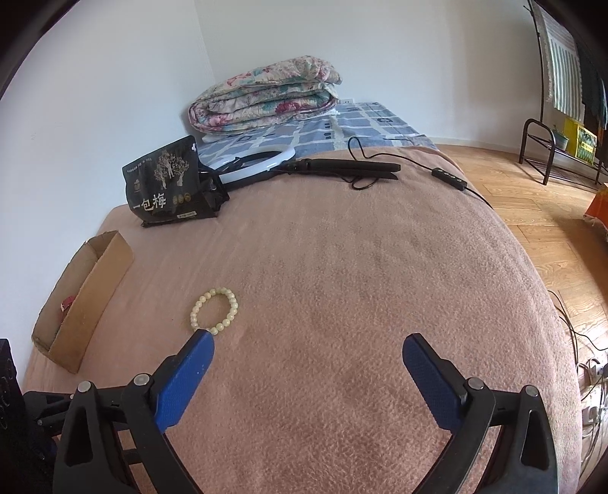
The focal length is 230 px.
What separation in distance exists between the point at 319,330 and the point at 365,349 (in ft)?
0.145

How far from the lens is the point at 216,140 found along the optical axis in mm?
1007

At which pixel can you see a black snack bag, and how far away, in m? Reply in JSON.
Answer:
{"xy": [167, 187], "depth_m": 0.373}

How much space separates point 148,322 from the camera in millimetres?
240

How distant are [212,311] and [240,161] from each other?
470 mm

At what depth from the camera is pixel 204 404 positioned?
6.40 inches

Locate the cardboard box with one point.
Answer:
(81, 300)

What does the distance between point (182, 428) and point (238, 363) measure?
0.279ft

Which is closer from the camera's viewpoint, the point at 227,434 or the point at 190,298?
the point at 227,434

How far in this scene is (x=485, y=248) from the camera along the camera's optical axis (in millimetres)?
220

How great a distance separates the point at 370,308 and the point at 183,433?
20.6 centimetres

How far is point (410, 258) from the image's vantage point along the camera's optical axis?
235mm

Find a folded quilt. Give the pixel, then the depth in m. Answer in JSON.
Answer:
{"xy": [265, 99], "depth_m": 0.876}

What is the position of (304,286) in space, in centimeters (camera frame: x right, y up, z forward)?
(0.0, -2.3, 23.7)

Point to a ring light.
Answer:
(262, 163)

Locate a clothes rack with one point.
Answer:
(554, 113)

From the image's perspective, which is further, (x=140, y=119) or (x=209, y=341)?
(x=140, y=119)

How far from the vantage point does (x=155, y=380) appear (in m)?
0.065

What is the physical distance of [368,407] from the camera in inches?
5.67

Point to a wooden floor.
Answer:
(550, 236)

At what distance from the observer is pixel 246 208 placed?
38.1 centimetres

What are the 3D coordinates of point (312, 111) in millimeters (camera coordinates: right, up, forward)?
(31, 705, 917)

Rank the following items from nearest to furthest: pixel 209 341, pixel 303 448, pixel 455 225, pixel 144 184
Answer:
pixel 209 341
pixel 303 448
pixel 455 225
pixel 144 184
